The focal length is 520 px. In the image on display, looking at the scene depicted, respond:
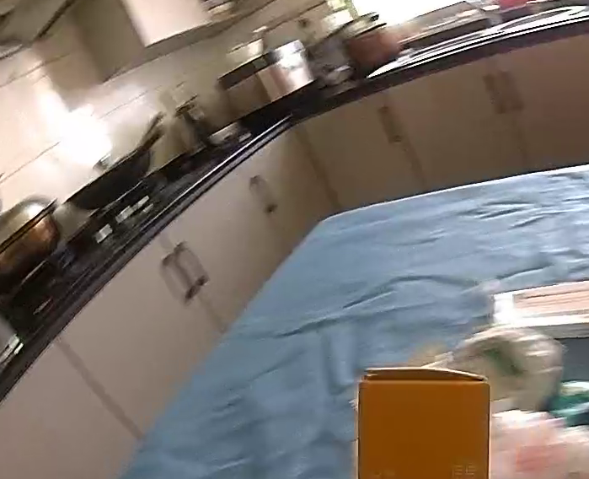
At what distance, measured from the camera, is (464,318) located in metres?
0.40

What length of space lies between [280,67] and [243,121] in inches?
9.86

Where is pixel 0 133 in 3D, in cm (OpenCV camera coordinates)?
(-100.0, -40.8, 152.8)

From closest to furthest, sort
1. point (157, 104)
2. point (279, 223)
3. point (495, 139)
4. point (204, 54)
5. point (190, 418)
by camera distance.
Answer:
point (190, 418) < point (495, 139) < point (279, 223) < point (157, 104) < point (204, 54)

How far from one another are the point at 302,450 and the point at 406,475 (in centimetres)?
30.0

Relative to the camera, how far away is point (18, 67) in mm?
1608

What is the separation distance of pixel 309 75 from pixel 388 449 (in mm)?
1949

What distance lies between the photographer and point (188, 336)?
4.284 ft

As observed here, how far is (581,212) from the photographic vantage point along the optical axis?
455mm

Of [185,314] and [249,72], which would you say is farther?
[249,72]

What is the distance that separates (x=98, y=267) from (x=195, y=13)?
1.21m

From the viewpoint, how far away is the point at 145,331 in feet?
3.96

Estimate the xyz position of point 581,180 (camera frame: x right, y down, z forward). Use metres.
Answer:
(0.314, -0.081, 0.517)

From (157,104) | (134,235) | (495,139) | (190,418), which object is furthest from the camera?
(157,104)

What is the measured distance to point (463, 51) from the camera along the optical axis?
1.46 m

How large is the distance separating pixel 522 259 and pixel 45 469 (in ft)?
3.19

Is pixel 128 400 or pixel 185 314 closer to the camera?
pixel 128 400

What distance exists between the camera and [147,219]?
1.32m

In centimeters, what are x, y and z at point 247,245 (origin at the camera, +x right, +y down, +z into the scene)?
(-14.1, 1.6, 154.8)

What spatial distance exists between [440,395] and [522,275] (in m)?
0.37

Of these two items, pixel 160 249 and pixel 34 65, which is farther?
pixel 34 65

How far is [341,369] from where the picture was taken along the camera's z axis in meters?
0.42

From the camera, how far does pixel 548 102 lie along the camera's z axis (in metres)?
1.39
